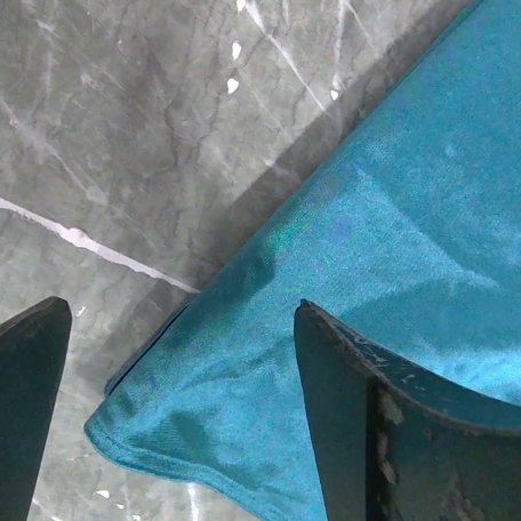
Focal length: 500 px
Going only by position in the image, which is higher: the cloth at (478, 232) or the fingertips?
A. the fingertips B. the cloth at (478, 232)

B. the cloth at (478, 232)

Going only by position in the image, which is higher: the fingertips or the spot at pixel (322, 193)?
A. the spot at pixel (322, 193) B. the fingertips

A. the spot at pixel (322, 193)

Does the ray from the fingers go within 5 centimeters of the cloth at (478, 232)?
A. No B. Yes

A. No

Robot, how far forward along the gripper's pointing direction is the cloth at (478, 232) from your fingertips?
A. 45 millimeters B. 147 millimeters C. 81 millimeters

A. 45 millimeters

